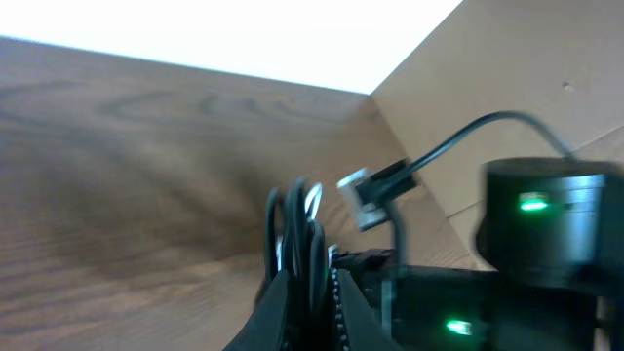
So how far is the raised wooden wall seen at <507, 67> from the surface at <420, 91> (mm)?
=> 200 mm
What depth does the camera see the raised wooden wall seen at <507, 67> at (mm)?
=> 693 mm
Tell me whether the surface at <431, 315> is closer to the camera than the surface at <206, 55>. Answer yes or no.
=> yes
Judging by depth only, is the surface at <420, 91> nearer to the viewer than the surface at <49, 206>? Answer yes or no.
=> no
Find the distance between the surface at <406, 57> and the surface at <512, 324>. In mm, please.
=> 790 mm
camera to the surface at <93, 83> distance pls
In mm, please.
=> 400 mm
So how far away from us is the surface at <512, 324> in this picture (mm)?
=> 173 mm
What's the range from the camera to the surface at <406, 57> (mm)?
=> 842 mm
